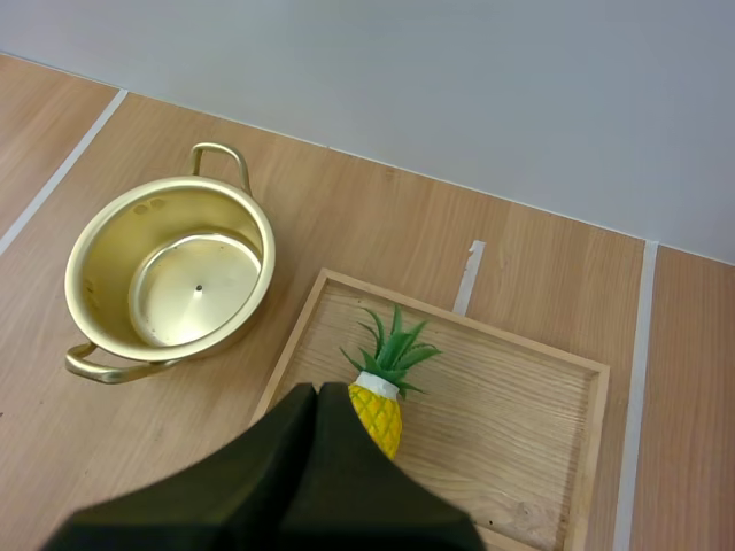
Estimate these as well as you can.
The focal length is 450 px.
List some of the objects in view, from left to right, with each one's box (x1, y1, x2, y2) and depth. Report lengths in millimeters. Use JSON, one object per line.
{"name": "gold metal pot", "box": [65, 143, 274, 383], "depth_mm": 424}
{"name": "wooden tray", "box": [254, 271, 609, 551], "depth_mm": 362}
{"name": "yellow toy pineapple", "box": [340, 304, 441, 459], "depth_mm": 322}

